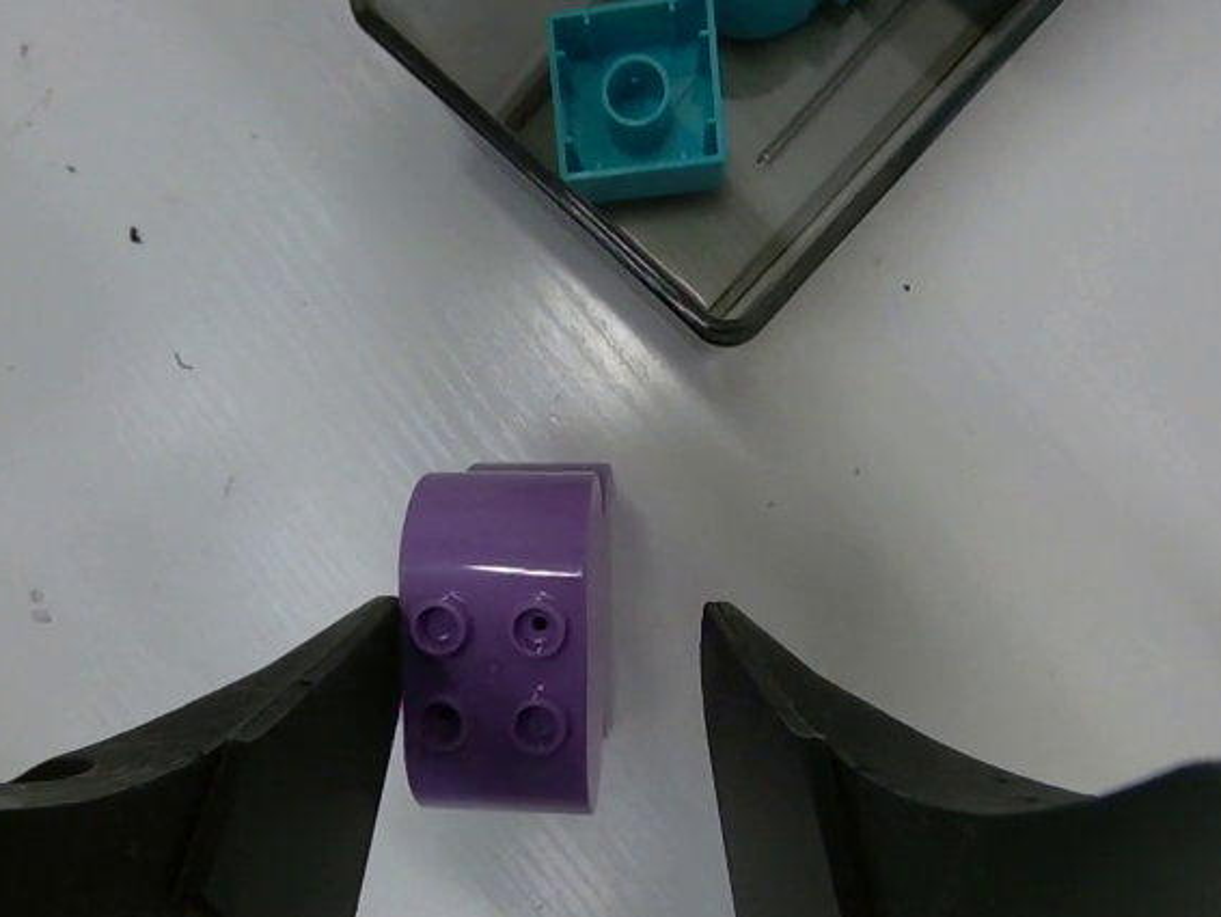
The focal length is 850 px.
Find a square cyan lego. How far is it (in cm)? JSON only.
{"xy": [633, 65], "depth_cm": 15.8}
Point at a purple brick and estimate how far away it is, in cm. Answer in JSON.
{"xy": [503, 544], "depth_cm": 13.9}
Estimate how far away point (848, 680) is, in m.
0.191
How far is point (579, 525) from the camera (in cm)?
14.1
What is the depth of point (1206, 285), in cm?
17.5
